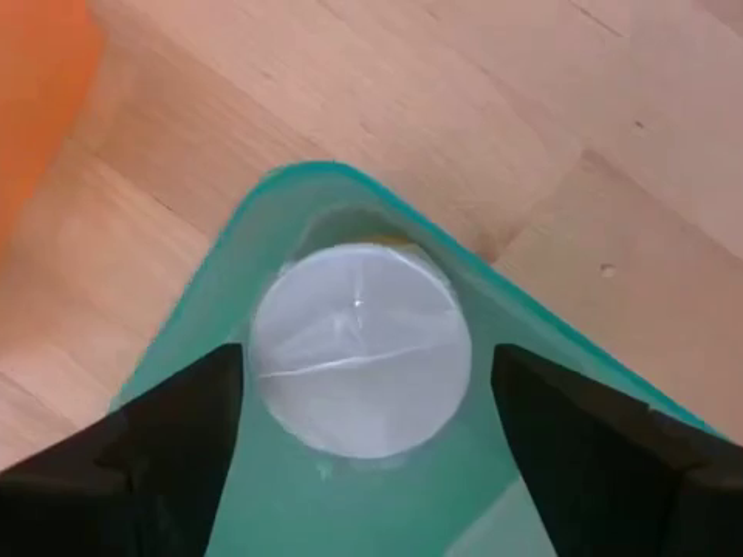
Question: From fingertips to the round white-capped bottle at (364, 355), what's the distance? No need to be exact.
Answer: Around 1 cm

